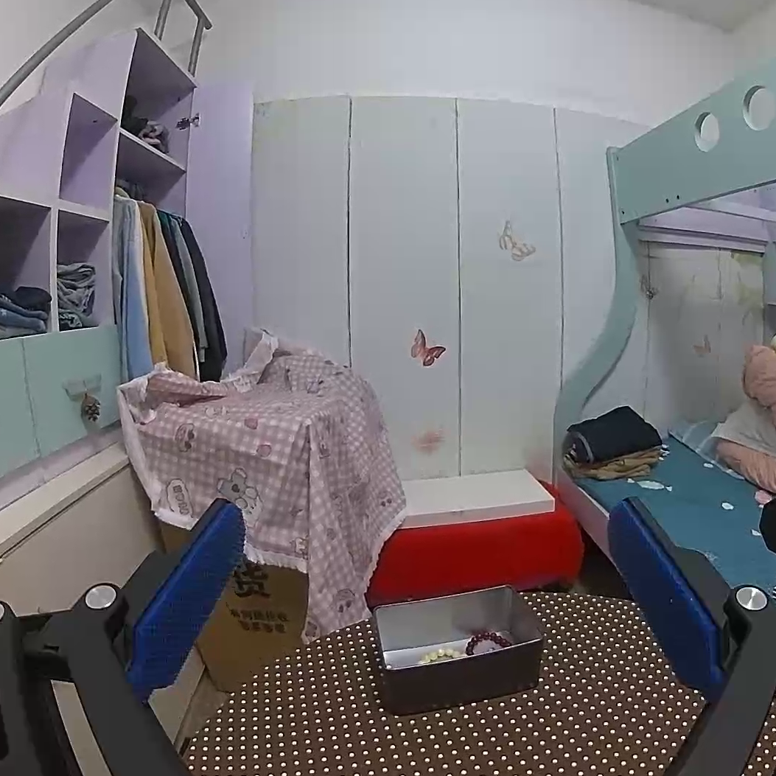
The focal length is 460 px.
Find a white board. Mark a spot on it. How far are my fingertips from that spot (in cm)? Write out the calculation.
Where the fingertips would meet: pixel (429, 494), depth ≈ 13.1 cm
White board: pixel (404, 259), depth ≈ 162.7 cm
Forward = object depth - fingertip depth = 162.7 - 13.1 = 149.6 cm
Right of the fingertips ≈ -9.1 cm
Down from the fingertips ≈ -46.0 cm
Total distance = √(forward² + right² + down²) = √(149.6² + (-9.1)² + (-46.0)²) = 156.8 cm
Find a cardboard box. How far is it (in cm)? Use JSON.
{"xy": [253, 628], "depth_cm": 98.9}
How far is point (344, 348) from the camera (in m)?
1.653
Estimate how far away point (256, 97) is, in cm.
146.1
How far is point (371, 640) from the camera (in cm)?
44.7
